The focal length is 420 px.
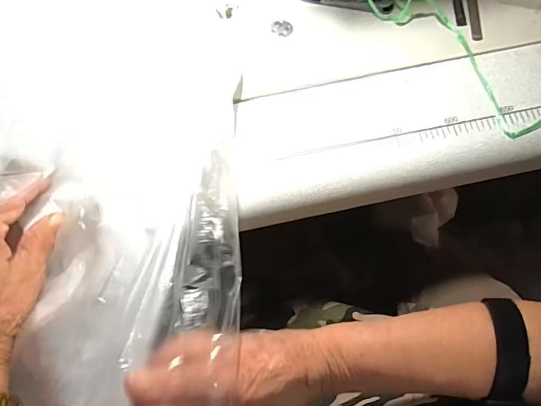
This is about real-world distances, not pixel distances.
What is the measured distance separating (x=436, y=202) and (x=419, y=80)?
185 millimetres

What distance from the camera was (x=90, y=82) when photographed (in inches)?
14.56

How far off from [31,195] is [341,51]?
289 mm

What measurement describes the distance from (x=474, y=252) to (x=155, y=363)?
84.6 cm

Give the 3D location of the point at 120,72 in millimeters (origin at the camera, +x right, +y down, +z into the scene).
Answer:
(-117, -103, 378)

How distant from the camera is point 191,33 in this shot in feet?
1.324

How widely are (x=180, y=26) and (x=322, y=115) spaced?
145 mm

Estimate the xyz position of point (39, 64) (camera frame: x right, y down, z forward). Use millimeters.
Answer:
(-164, -98, 352)

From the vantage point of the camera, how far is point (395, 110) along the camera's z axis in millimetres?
364

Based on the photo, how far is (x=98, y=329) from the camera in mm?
256

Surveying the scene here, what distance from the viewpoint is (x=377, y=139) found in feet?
1.161

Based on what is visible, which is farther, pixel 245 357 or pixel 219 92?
pixel 219 92

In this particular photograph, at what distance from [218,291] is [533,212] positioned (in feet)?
2.523

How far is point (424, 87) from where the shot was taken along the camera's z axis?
36.9 cm

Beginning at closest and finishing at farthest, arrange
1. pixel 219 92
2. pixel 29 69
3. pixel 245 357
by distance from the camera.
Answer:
1. pixel 245 357
2. pixel 29 69
3. pixel 219 92

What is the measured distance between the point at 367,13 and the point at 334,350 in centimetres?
31.8

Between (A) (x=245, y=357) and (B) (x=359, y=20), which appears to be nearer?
(A) (x=245, y=357)

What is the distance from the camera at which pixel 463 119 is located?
346 mm

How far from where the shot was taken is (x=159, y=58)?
0.387m

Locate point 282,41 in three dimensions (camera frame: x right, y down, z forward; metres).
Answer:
(0.017, -0.149, 0.415)

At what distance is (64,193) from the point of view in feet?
1.215

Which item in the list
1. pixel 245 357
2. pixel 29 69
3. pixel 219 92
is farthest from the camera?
pixel 219 92

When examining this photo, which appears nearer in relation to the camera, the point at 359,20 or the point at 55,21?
the point at 55,21
